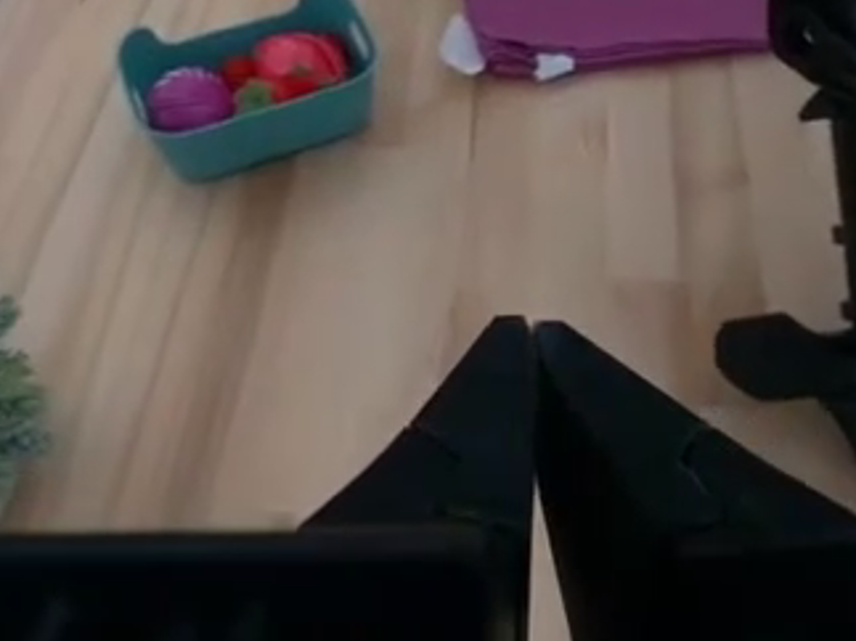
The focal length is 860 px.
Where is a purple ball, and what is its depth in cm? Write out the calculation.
Position in the image: (184, 99)
Edge pixels: (148, 106), (228, 90)
Size in the image = √((228 − 148)² + (106 − 90)²) = 82 px
Actual size ≈ 5.0 cm
Distance from the camera = focal length × actual size ÷ size in the image = 860 × 5.0 ÷ 82 = 52.4 cm
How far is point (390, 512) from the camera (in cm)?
6.1
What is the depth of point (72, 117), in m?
0.579
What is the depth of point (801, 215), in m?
0.544
